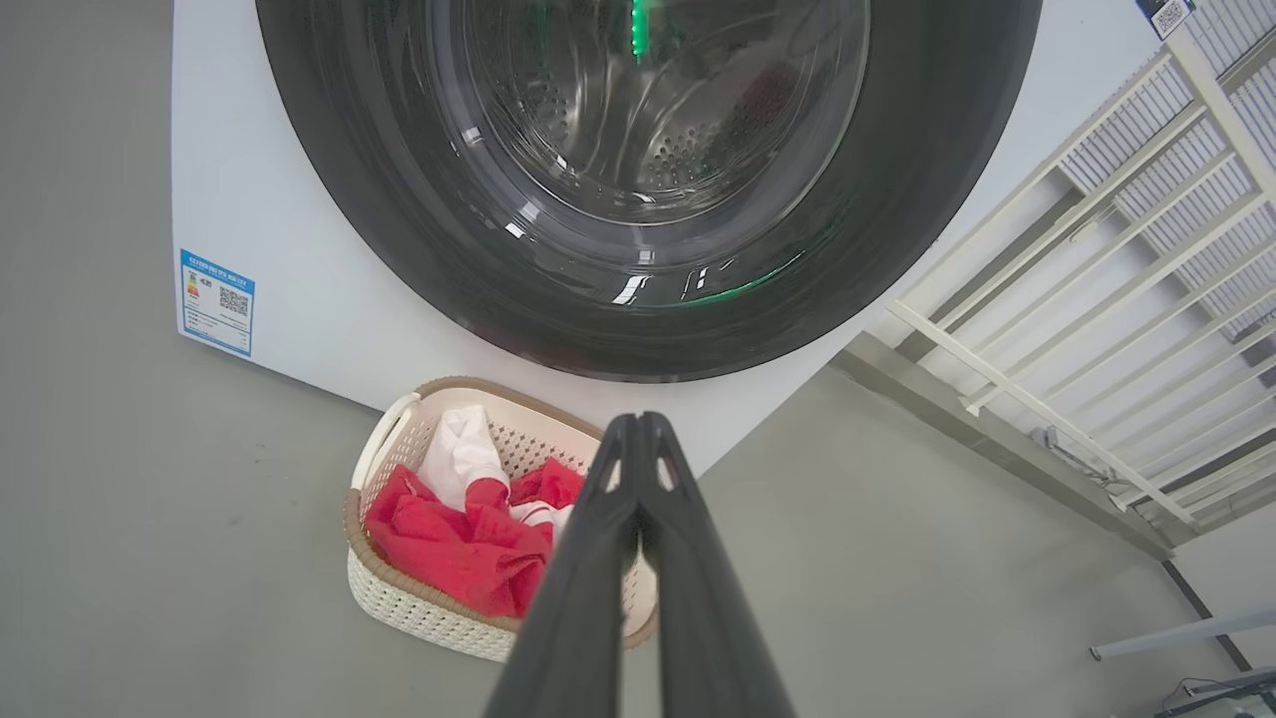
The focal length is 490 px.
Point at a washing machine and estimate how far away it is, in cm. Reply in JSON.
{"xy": [595, 202], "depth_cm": 42.7}
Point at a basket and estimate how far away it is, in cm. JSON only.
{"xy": [538, 432], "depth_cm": 53.1}
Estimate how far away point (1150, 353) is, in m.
1.51
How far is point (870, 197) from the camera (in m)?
0.35
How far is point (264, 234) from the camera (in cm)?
40.5
